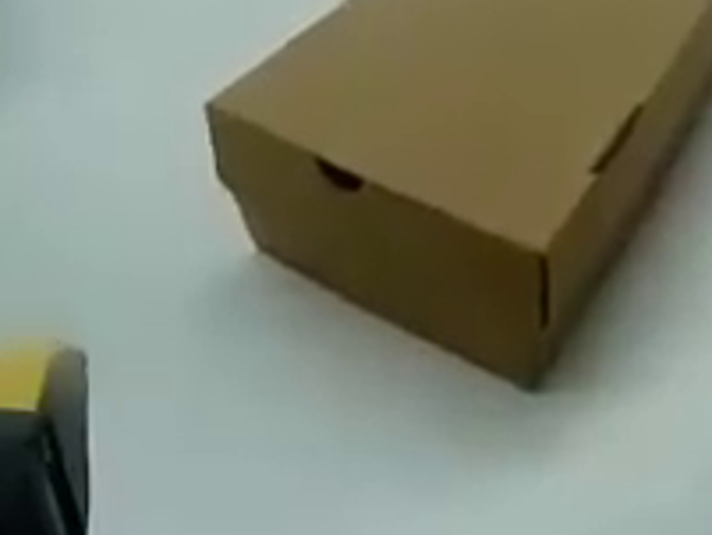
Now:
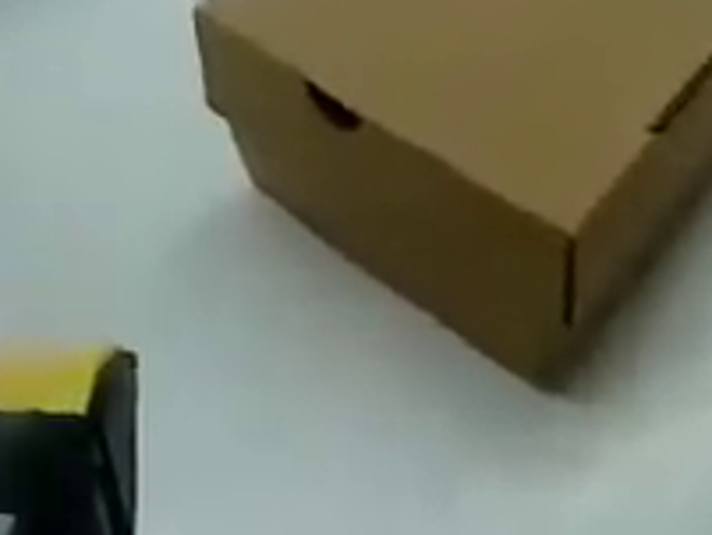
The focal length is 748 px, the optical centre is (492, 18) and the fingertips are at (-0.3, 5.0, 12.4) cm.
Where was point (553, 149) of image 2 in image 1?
[519, 185]
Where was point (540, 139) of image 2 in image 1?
[508, 179]
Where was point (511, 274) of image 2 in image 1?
[491, 293]
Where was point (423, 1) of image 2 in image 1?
[399, 86]
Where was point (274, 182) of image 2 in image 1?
[275, 242]
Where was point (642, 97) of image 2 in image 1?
[585, 143]
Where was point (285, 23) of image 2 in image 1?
[286, 110]
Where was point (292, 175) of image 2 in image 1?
[291, 234]
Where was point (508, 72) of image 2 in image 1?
[476, 136]
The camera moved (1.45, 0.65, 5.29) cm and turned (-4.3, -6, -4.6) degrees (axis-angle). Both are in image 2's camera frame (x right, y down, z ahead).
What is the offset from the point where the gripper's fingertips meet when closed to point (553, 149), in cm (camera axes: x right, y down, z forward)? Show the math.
In image 1: (519, 185)
Lens distortion: small
With the camera's turn undone = (519, 185) rotated by (4.3, 6, 4.6) degrees = (586, 133)
Disparity in x = 586 − 553 = 33 px
Pixels from centre = 586 − 492 = 94 px
Depth = (focal length × move right − pixels from centre × move ahead) ÷ disparity = (748 × 1.45 − 94 × 5.29) ÷ 33 = (1084.6 − 497.26) ÷ 33 = 587.34 ÷ 33 = 17.8 cm
Right of the camera = (x − centre x) × depth ÷ focal length = (553 − 492) × 17.8 ÷ 748 = 1.5 cm
Down from the camera = (y − centre y) × depth ÷ focal length = (149 − 18) × 17.8 ÷ 748 = 3.1 cm
Offset = (right, down, depth) − fingertips = (1.5, 3.1, 17.8) − (-0.3, 5.0, 12.4) = (1.8, -1.9, 5.4) cm
Between the fingers? no
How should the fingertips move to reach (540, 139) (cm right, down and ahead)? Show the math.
In image 1: (508, 179)
Lens distortion: small
With the camera's turn undone = (508, 179) rotated by (4.3, 6, 4.6) degrees = (575, 126)
Disparity in x = 575 − 540 = 35 px
Pixels from centre = 575 − 492 = 83 px
Depth = (focal length × move right − pixels from centre × move ahead) ÷ disparity = (748 × 1.45 − 83 × 5.29) ÷ 35 = (1084.6 − 439.07) ÷ 35 = 645.53 ÷ 35 = 18.4 cm
Right of the camera = (x − centre x) × depth ÷ focal length = (540 − 492) × 18.4 ÷ 748 = 1.2 cm
Down from the camera = (y − centre y) × depth ÷ focal length = (139 − 18) × 18.4 ÷ 748 = 3.0 cm
Offset = (right, down, depth) − fingertips = (1.2, 3.0, 18.4) − (-0.3, 5.0, 12.4) = (1.5, -2.0, 6.0) cm
Between the fingers? no
